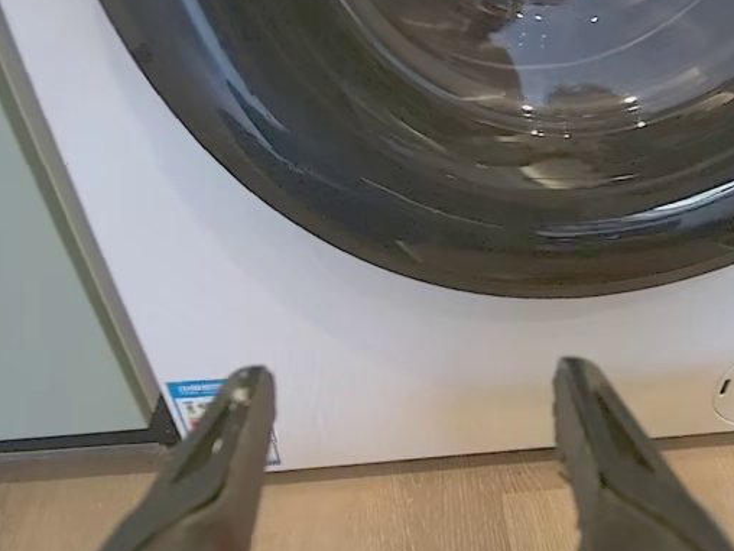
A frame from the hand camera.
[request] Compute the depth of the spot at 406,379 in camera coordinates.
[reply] 53.5 centimeters
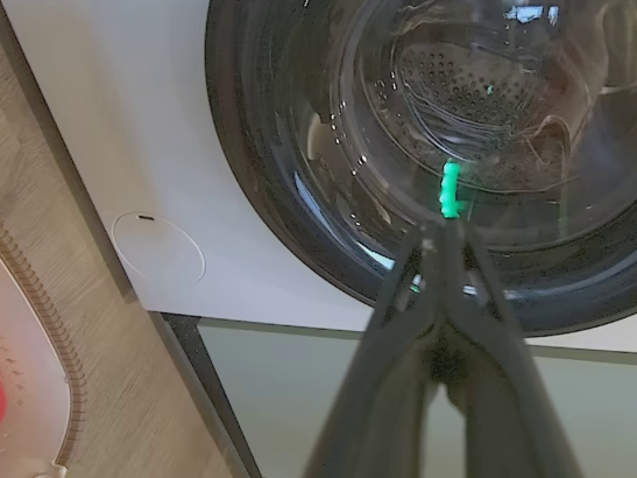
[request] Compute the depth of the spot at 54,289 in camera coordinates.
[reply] 70.7 centimeters
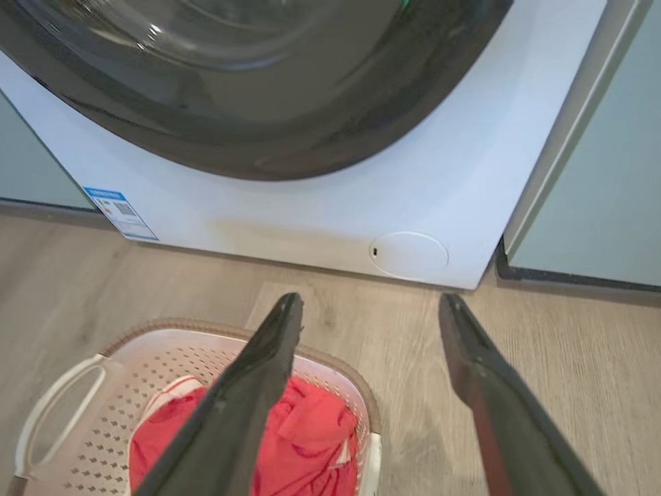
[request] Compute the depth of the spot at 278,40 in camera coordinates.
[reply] 28.2 centimeters
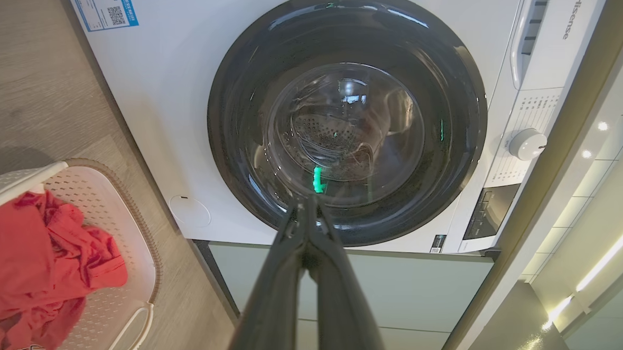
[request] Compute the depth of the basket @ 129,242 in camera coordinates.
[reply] 43.9 centimeters
